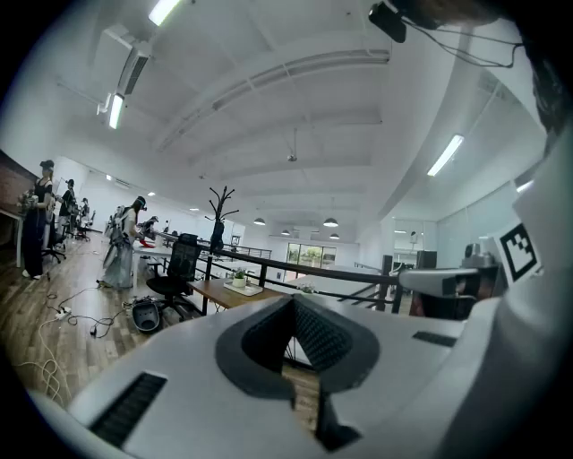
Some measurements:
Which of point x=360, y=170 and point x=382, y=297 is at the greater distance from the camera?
point x=360, y=170

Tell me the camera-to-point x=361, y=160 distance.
3.08 m

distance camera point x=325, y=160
3.36 m

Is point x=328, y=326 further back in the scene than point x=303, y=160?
no

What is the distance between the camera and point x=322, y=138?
2.63 m

